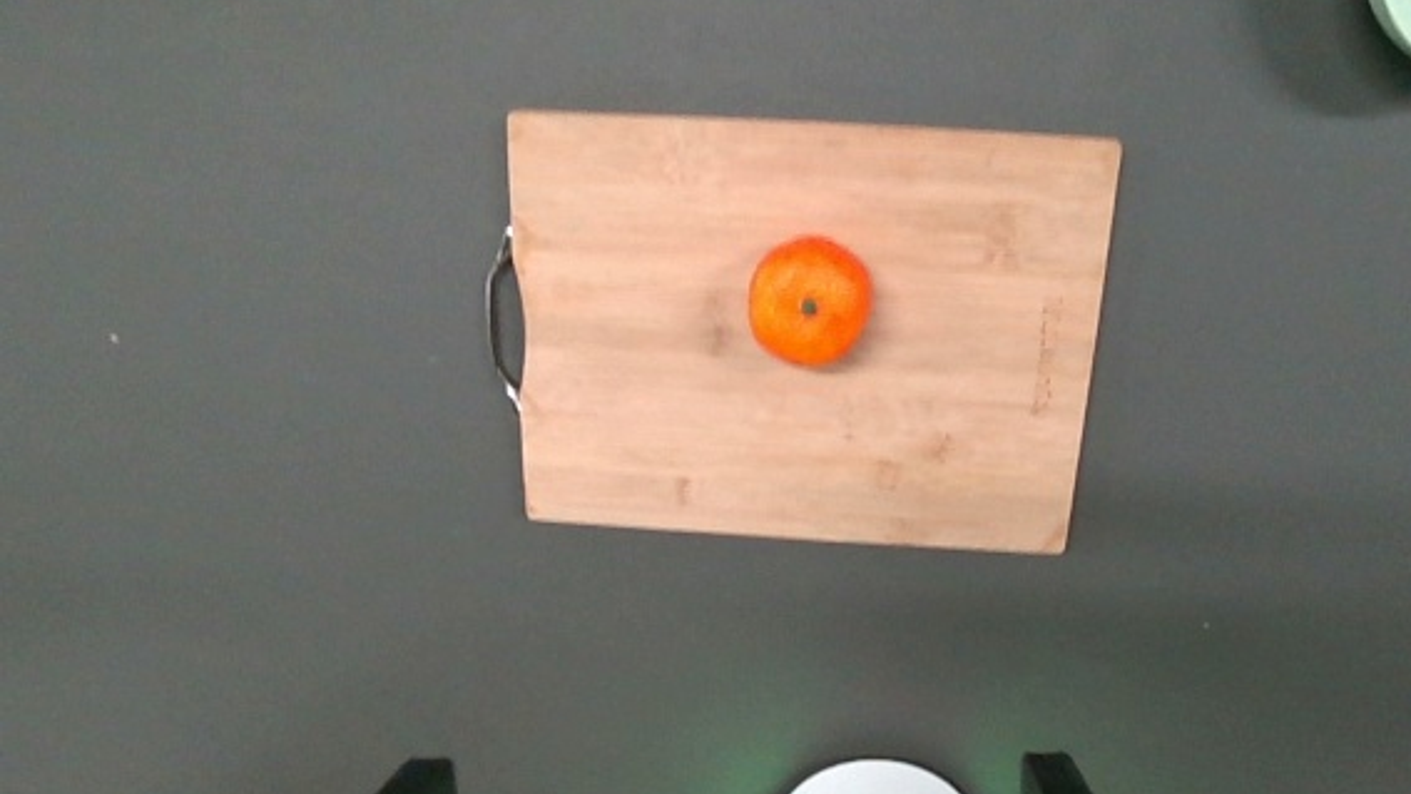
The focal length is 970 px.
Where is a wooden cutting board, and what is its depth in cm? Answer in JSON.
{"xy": [936, 441], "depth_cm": 56.2}
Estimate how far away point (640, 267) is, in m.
0.54
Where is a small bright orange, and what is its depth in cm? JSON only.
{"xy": [810, 299], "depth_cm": 48.5}
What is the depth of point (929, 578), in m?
0.60
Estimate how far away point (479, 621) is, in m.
0.63
